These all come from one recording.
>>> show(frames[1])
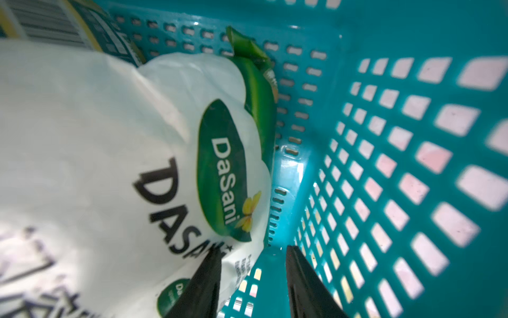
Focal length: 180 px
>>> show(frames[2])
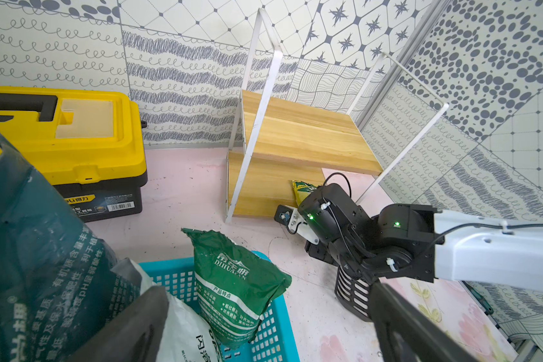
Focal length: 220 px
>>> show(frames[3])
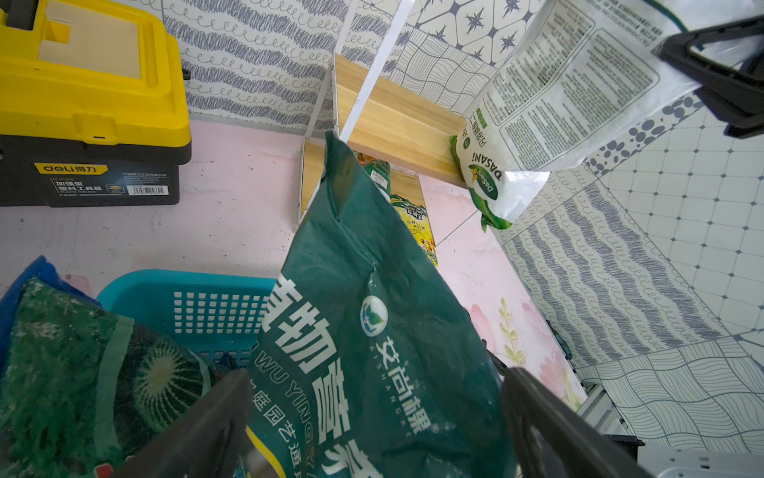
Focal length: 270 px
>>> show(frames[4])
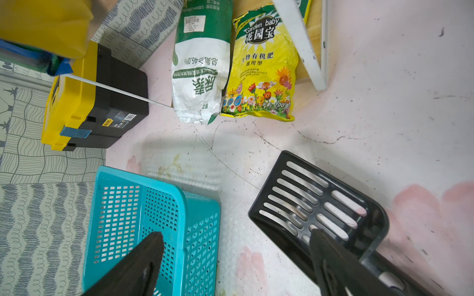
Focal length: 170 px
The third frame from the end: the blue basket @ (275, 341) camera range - 12.1in.
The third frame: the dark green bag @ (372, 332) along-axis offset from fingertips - 1.3in.
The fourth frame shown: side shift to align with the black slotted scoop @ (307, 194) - Right by 3.5in.
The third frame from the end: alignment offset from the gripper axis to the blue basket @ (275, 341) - Right by 0.4in; down by 9.8in.
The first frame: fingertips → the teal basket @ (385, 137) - 3.2in.
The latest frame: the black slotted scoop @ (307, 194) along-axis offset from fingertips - 3.7in.
